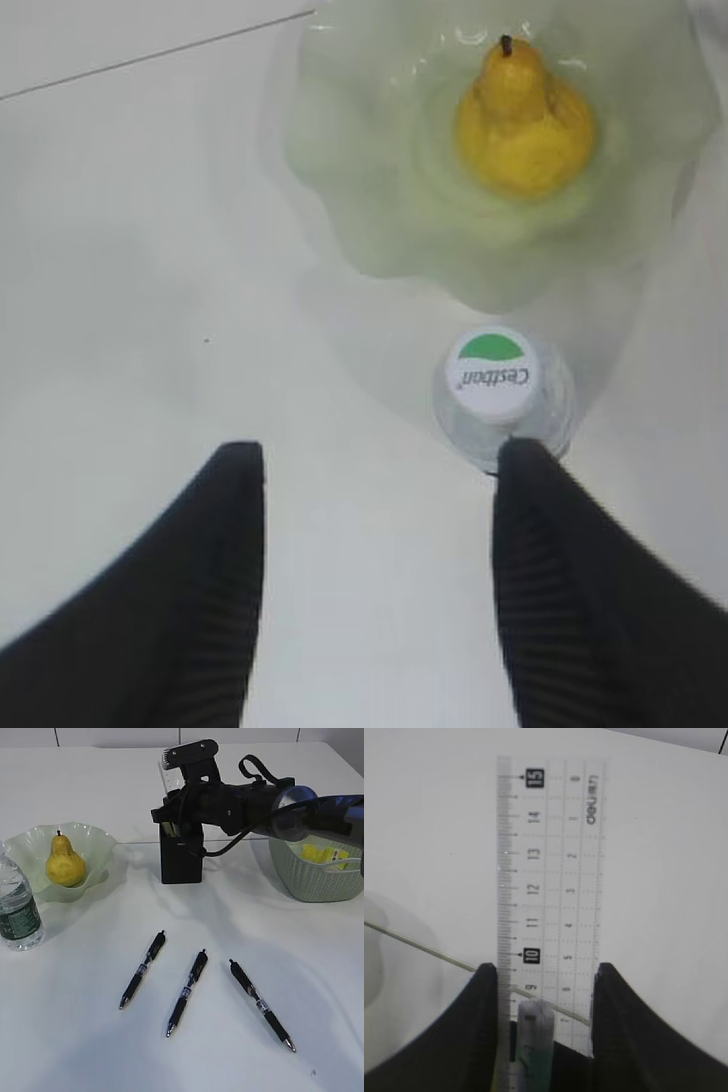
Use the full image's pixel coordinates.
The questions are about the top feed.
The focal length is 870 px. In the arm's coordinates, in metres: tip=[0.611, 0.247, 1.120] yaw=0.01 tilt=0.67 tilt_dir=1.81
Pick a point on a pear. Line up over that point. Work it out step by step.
Pear: pixel (523, 125)
Going straight down, the gripper lands at: (486, 523)
Offset right in the image: about 0.027 m
Offset up in the image: about 0.187 m
Image right, in the arm's axes = (cos(yaw), sin(yaw)) = (cos(0.01), sin(0.01)) = (1.000, 0.010)
Image up, in the arm's axes = (-sin(yaw), cos(yaw)) = (-0.010, 1.000)
Move = offset right * image right + offset up * image up = 0.027 * (1.000, 0.010) + 0.187 * (-0.010, 1.000) = (0.025, 0.187) m
New position = tip + move = (0.611, 0.247) + (0.025, 0.187) = (0.636, 0.434) m
Distance to move = sqrt(0.025^2 + 0.187^2) = 0.189 m
Already lined up (within 0.02 m)? 0.189 >= 0.02, so no
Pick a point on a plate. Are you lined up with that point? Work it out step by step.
Plate: pixel (360, 180)
Going straight down, the gripper lands at: (486, 523)
Offset right in the image: about -0.061 m
Offset up in the image: about 0.181 m
Image right, in the arm's axes = (cos(yaw), sin(yaw)) = (cos(0.01), sin(0.01)) = (1.000, 0.010)
Image up, in the arm's axes = (-sin(yaw), cos(yaw)) = (-0.010, 1.000)
Move = offset right * image right + offset up * image up = -0.061 * (1.000, 0.010) + 0.181 * (-0.010, 1.000) = (-0.063, 0.180) m
New position = tip + move = (0.611, 0.247) + (-0.063, 0.180) = (0.548, 0.427) m
Distance to move = sqrt((-0.063)^2 + 0.180^2) = 0.191 m
Lined up (within 0.02 m)? 0.191 >= 0.02, so no
